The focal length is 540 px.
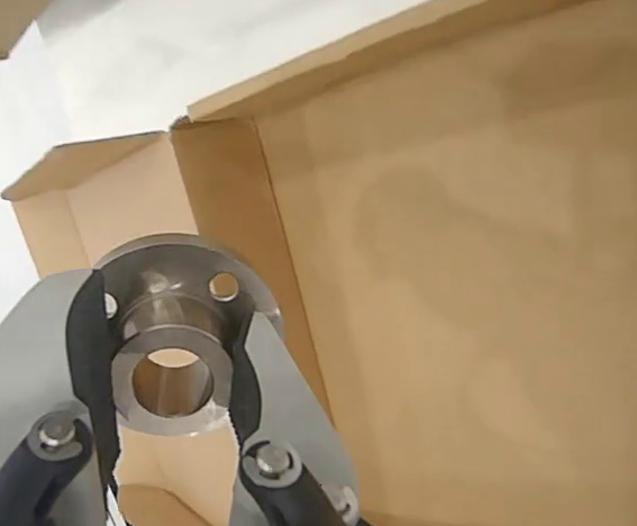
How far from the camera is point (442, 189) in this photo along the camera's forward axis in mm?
300

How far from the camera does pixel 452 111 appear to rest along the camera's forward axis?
0.288m

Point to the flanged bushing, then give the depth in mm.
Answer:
(183, 290), 124 mm

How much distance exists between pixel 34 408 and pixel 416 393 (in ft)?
0.927

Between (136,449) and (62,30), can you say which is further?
(136,449)

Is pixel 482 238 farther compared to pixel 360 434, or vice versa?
pixel 360 434

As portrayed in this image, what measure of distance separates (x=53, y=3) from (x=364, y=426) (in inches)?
13.78

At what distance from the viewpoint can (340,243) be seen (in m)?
0.328

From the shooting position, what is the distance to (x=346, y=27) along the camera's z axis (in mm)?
297

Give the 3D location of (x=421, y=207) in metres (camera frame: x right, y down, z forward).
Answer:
(0.051, -0.028, 0.306)

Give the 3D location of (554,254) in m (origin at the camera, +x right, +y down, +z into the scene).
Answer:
(0.108, -0.003, 0.291)

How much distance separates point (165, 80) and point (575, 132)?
22.1 cm

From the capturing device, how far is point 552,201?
0.285 m

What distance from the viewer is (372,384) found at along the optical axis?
1.141 feet

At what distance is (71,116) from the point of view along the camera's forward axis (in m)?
0.372

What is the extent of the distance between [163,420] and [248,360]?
0.029 m

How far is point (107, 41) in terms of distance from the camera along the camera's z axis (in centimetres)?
34.5

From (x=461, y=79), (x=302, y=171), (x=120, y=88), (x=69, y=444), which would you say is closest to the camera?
(x=69, y=444)
